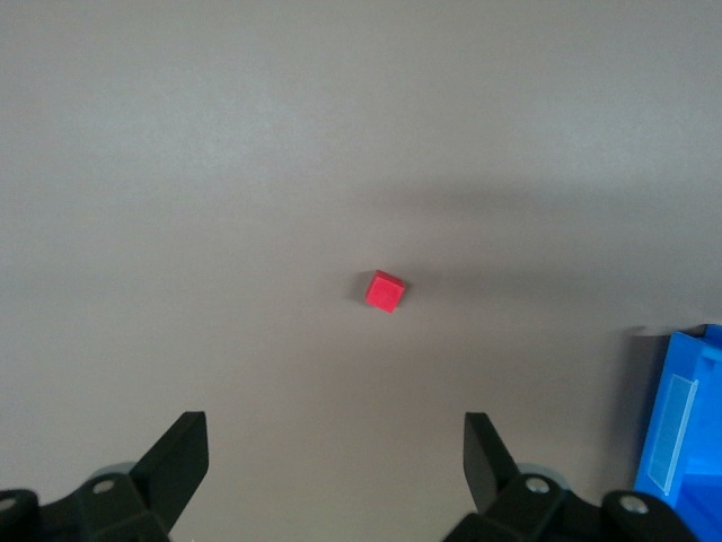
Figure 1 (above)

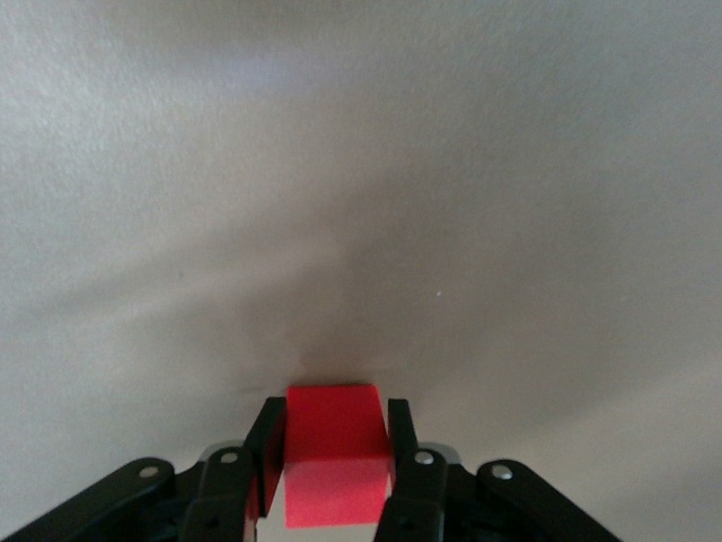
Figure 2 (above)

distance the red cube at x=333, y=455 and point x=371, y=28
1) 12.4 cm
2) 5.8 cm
1
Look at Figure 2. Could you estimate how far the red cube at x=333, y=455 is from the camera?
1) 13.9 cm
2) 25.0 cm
1
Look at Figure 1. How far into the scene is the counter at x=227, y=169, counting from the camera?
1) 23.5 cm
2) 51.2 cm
2
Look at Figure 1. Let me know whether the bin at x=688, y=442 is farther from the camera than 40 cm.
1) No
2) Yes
2
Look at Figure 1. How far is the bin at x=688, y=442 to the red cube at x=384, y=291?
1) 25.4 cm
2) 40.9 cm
2
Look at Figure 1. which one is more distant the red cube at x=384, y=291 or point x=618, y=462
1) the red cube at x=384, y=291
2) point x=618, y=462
2
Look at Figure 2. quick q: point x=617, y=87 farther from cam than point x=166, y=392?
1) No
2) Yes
1
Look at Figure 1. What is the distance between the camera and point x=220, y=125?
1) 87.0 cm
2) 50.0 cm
2
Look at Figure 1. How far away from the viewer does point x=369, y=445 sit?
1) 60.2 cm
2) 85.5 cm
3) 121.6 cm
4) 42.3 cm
1
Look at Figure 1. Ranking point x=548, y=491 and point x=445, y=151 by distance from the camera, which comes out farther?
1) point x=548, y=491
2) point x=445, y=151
2
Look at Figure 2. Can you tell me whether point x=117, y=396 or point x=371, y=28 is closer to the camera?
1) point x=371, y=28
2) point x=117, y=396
1
